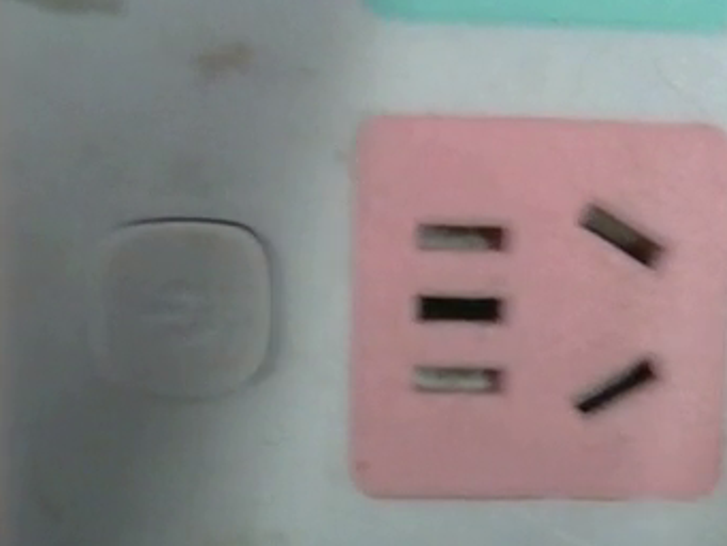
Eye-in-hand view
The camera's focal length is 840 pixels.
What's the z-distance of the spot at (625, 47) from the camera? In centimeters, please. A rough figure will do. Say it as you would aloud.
seven centimetres

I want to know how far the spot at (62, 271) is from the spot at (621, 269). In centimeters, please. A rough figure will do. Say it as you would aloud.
five centimetres

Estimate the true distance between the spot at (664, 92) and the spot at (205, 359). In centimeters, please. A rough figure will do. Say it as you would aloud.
five centimetres

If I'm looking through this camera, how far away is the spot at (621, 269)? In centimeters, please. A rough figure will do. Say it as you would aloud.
seven centimetres

